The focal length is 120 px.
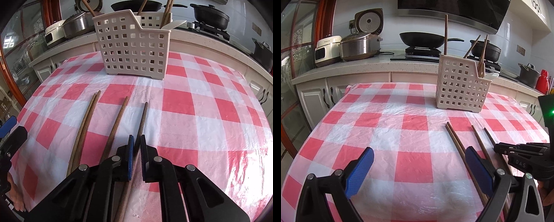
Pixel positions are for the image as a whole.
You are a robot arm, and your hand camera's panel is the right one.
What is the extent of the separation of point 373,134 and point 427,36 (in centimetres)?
57.1

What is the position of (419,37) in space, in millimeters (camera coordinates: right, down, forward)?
(9, -407, 550)

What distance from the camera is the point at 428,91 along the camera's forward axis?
0.432 metres

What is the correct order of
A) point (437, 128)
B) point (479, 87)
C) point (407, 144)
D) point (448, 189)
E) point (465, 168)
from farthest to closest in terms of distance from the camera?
1. point (479, 87)
2. point (437, 128)
3. point (407, 144)
4. point (465, 168)
5. point (448, 189)

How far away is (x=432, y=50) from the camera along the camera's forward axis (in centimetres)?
63.3

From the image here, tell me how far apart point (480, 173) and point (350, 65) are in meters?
0.584

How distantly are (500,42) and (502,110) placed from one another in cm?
103.8

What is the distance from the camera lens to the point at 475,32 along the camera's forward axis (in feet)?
2.657

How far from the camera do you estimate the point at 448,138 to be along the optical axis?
220 mm

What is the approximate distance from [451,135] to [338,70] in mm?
549

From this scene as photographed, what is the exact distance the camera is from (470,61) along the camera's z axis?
242mm

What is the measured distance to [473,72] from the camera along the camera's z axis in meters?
0.254

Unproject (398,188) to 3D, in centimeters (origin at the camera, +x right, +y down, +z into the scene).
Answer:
(-2.6, 10.5, 13.0)

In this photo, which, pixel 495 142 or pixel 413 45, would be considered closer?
pixel 495 142

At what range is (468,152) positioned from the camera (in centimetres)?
10.6

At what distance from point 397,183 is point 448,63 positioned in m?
0.266

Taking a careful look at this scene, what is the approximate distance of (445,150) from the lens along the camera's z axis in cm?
19.5

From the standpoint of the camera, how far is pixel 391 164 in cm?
16.4

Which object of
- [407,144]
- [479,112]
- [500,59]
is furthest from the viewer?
[500,59]

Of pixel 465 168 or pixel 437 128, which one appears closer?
pixel 465 168

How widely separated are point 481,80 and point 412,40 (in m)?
0.492

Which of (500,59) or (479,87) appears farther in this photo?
(500,59)

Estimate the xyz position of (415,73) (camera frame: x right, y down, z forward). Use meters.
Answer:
(-0.009, -0.158, 0.474)
